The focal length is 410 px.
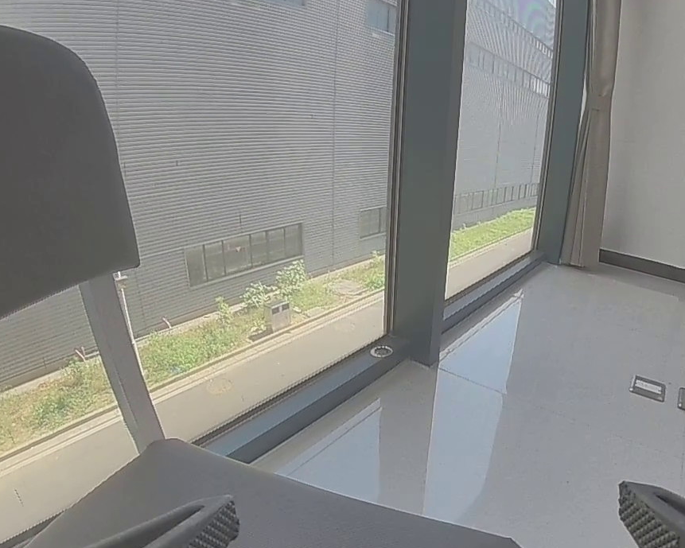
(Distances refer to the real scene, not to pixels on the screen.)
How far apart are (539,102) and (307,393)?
1.888 m

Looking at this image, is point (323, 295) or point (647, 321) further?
point (647, 321)

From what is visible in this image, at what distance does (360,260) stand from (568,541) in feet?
2.917

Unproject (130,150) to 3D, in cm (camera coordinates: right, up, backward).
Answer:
(-37.0, 21.2, -67.6)

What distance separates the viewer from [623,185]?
2.183m

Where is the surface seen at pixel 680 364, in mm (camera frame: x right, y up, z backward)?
(1252, -336, -1197)

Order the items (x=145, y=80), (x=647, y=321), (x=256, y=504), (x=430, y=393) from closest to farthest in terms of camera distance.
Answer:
(x=256, y=504) < (x=145, y=80) < (x=430, y=393) < (x=647, y=321)

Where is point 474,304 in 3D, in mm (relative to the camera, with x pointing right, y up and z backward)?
(553, -127, -1672)

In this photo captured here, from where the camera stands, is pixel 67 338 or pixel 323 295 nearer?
pixel 67 338

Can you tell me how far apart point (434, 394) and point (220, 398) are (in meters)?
0.602

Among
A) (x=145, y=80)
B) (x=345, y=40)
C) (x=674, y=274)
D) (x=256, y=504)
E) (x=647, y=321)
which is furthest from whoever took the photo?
(x=674, y=274)

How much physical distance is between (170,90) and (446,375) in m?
1.067

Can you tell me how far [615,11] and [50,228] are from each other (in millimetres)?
2654

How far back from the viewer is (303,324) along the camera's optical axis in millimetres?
1094

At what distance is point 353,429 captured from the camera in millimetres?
1025

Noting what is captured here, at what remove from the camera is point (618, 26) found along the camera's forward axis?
1.788 m

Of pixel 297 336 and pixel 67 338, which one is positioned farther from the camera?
pixel 297 336

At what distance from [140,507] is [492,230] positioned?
1833 mm

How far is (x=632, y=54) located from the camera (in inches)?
75.96

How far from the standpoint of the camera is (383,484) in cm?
84.5

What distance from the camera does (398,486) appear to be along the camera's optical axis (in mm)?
837

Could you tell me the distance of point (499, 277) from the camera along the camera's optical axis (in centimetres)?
193.2

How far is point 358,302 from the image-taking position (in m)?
1.243
